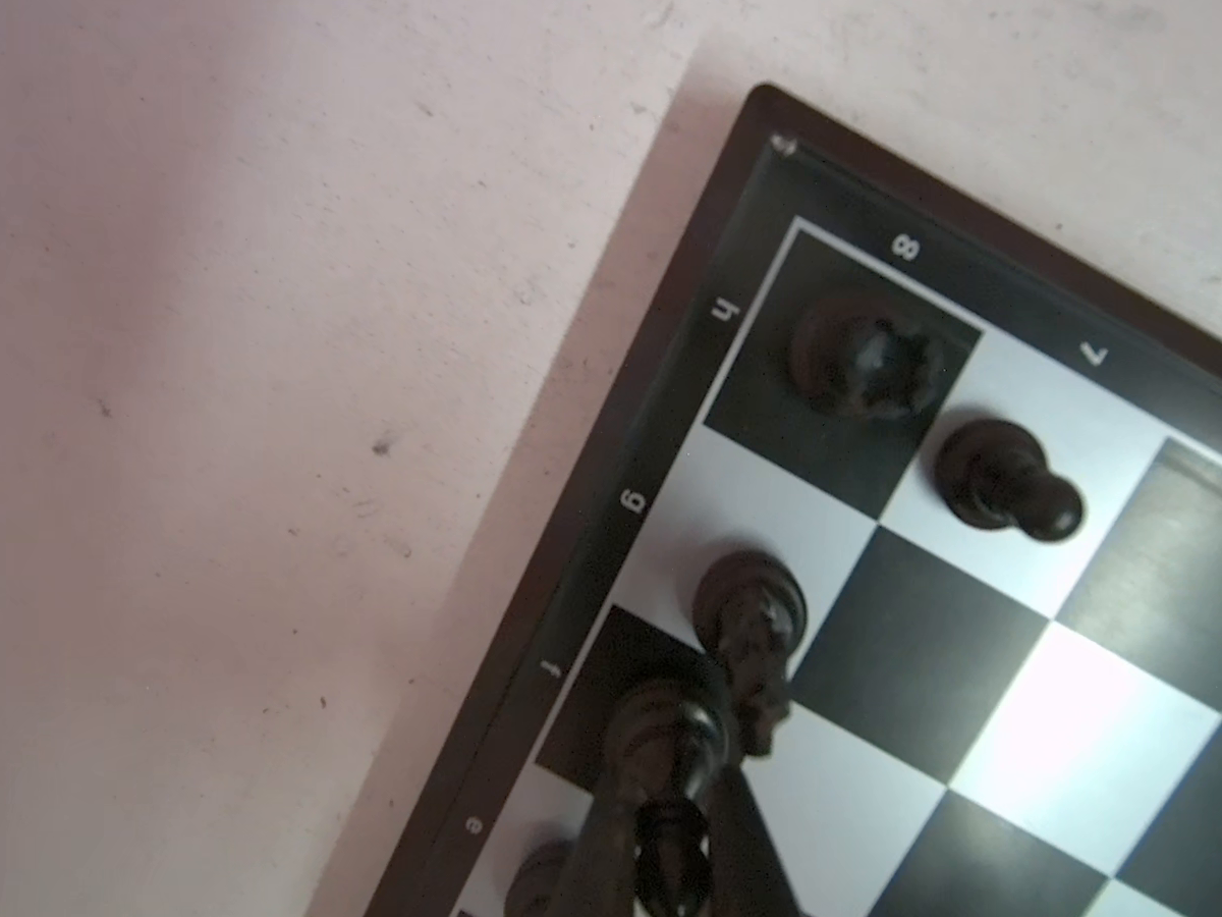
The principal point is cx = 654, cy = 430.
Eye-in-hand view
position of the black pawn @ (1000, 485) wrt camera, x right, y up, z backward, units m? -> [0.046, -0.008, -0.094]
